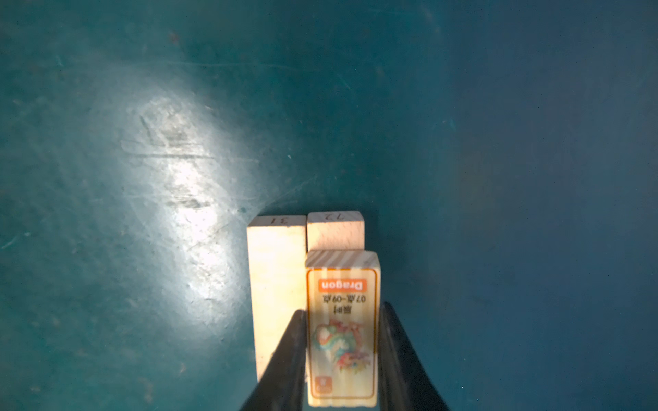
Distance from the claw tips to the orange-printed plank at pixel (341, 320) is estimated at 0.6 cm.
